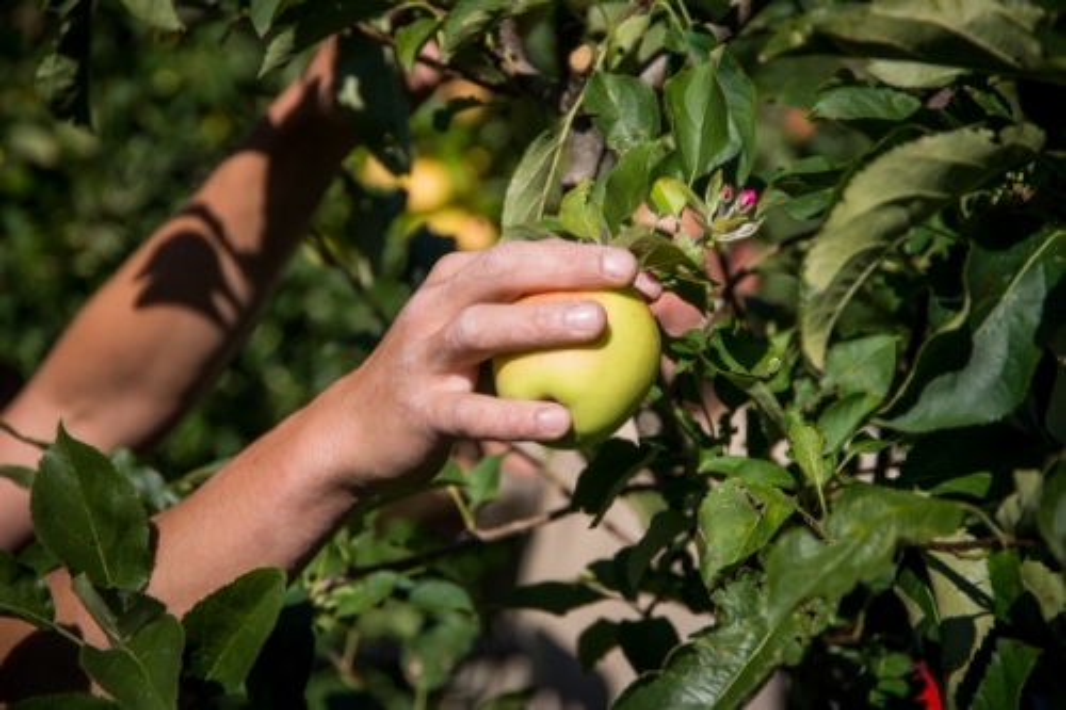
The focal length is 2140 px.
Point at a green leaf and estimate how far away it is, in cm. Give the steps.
Location: (896, 214)
Endpoints: (800, 318), (1030, 126)
Size in pixels = √((1030 - 800)² + (318 - 126)²) = 300 px
Physical size ≈ 11.1 cm
Distance = focal length · physical size / size in pixels = 2140 · 11.1 / 300 = 79.2 cm
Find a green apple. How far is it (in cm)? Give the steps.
Location: (589, 367)
Endpoints: (504, 397), (657, 327)
Size in pixels = √((657 - 504)² + (397 - 327)²) = 168 px
Physical size ≈ 7.3 cm
Distance = focal length · physical size / size in pixels = 2140 · 7.3 / 168 = 93.0 cm
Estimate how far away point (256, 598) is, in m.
0.962
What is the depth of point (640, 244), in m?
0.905
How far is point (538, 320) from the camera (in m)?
0.899
